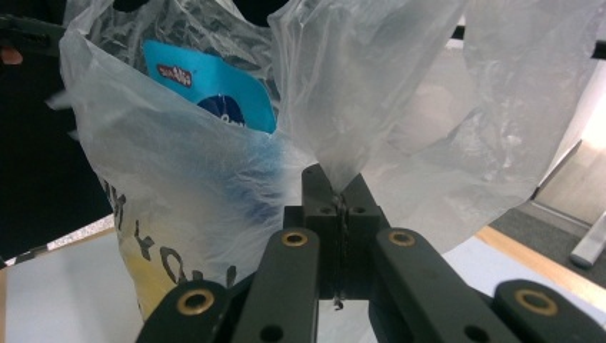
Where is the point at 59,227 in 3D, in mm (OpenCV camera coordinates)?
(-823, 193, 1043)

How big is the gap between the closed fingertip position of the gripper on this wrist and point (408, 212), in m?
0.060

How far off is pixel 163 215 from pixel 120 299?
25.7 cm

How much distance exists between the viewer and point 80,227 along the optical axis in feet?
3.580

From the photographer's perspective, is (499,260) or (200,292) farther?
(499,260)

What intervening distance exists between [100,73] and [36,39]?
0.599 feet

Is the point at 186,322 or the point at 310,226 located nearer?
the point at 186,322

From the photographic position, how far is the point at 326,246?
0.081 meters

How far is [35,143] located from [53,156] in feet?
0.198

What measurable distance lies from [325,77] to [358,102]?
0.042 feet

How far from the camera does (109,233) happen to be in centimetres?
42.8

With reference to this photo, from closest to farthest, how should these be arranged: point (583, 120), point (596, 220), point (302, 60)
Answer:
1. point (302, 60)
2. point (596, 220)
3. point (583, 120)

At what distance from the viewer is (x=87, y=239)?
418 mm

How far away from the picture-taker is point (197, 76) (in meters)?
0.220

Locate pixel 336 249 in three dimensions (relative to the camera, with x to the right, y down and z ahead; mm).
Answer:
(9, 21, 82)

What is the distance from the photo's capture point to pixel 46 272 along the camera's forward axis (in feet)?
1.213

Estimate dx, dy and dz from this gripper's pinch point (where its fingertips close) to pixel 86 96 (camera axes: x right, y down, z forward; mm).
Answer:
(-112, -42, 35)

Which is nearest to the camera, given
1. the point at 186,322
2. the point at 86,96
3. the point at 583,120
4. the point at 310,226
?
the point at 186,322

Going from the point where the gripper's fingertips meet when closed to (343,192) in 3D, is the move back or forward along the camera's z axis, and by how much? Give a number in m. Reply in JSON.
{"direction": "back", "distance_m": 0.021}

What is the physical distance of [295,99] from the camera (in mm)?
106

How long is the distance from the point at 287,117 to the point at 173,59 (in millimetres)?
159

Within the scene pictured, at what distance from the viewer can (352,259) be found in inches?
3.16

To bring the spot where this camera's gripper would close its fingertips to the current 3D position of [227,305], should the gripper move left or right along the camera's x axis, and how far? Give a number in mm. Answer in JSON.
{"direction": "left", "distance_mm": 22}

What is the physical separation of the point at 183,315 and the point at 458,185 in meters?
0.135

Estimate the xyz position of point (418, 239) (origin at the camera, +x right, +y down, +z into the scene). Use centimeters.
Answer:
(2.6, 1.5, 7.0)

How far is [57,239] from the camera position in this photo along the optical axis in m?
1.054

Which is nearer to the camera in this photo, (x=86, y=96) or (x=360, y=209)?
(x=360, y=209)
